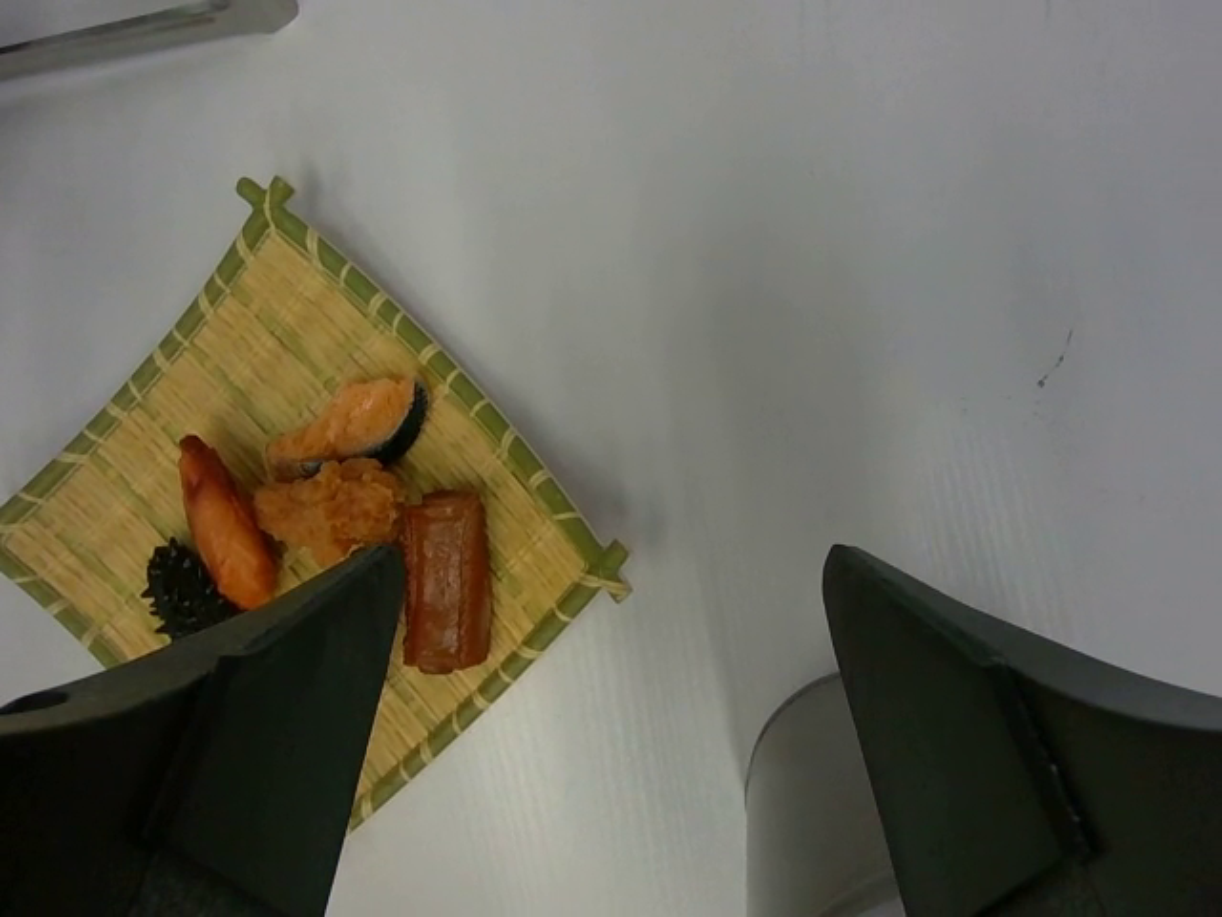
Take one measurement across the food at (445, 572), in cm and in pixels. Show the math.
Physical span: about 7.3 cm
Endpoints: (443, 489), (449, 673)
Span in pixels = sqrt((449 - 443)^2 + (673 - 489)^2) = 184 px
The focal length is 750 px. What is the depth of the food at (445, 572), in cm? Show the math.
Depth = focal length * physical span / span in pixels = 750 * 7.3 / 184 = 29.8 cm
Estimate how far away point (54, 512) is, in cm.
32.8
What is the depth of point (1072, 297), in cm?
27.0
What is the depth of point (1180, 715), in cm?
6.6
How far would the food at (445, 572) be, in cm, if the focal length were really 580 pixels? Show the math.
Depth = focal length * physical span / span in pixels = 580 * 7.3 / 184 = 23.0 cm
